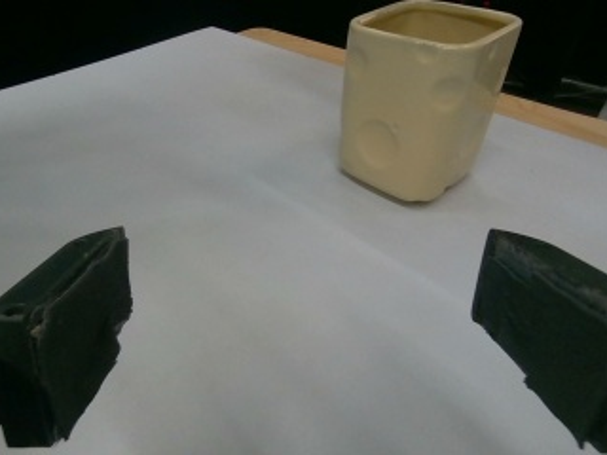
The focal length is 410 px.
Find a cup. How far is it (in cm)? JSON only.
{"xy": [429, 48], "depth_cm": 21.6}
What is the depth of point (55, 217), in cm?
29.7
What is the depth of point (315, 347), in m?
0.207
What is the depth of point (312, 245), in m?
0.263
